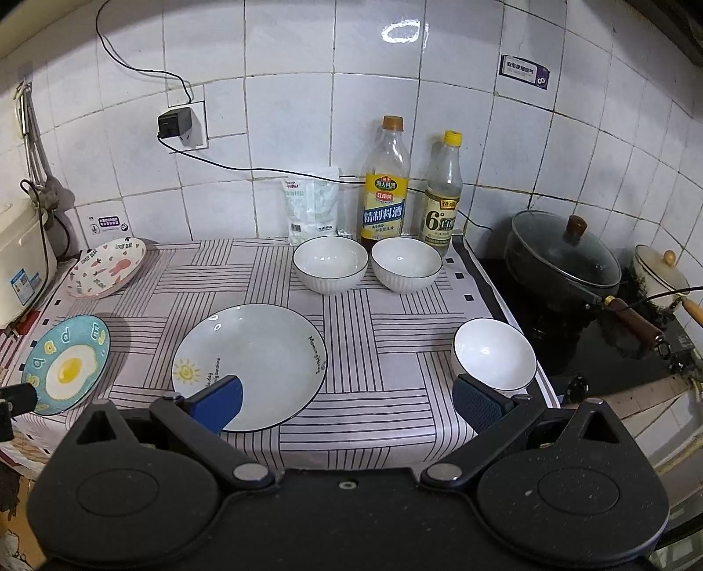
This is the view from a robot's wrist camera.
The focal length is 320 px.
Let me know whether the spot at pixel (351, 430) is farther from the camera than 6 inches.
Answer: Yes.
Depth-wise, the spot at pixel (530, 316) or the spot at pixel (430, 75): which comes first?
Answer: The spot at pixel (430, 75).
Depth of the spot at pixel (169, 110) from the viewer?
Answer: 17.8 inches.
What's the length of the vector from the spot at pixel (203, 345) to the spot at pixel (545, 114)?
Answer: 29.8 inches.
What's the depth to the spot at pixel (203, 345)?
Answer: 16.3 inches.
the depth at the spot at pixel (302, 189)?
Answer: 22.3 inches.
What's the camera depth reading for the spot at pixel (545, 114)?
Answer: 19.5 inches.
